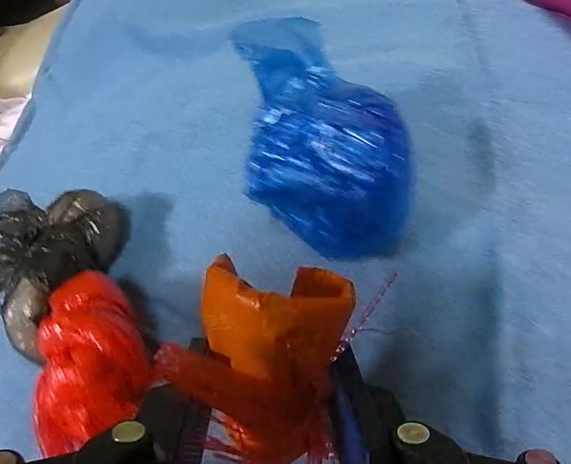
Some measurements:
**Next: the spot at <182, 91> or the spot at <372, 182>, which is closer to the camera?**
the spot at <372, 182>

**How far does the spot at <358, 189> sit from the spot at <29, 233>? Answer in centimeters.**
around 19.4 centimetres

**When you look at this photo, can you tell me which of the two, the spot at <115, 53> or the spot at <479, 259>, is positioned farther away from the camera that took it?**
the spot at <115, 53>

